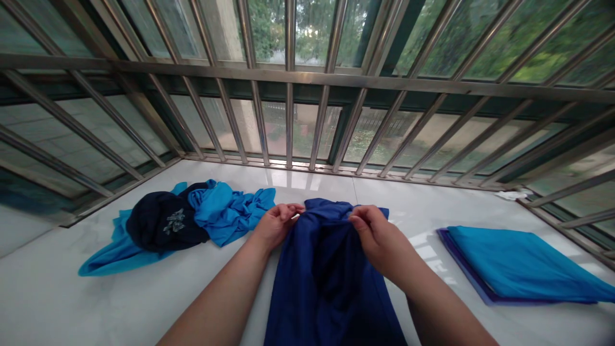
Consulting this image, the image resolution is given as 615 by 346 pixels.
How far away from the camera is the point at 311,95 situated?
0.463 metres

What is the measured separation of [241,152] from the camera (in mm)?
625

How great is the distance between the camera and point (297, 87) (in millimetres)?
449

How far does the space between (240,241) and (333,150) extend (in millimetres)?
532

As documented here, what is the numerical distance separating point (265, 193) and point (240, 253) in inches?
9.33

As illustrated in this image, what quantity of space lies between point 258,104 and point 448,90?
499 mm

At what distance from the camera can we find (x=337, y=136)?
592mm

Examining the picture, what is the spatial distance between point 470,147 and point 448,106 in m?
0.206

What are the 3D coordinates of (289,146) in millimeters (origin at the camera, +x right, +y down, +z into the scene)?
(-53, -111, 566)

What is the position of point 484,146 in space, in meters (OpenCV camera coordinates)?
(0.732, -0.115, 0.600)

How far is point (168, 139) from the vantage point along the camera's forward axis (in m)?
0.616

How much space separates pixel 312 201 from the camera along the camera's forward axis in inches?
19.17

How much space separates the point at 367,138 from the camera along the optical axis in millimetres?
4717

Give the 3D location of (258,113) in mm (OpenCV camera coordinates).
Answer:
(-143, -233, 477)

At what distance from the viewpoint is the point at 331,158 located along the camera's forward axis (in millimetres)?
682

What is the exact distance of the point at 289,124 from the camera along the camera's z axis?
49.3cm

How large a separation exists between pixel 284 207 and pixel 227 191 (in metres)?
0.208

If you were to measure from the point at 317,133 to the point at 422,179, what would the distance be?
0.522 meters
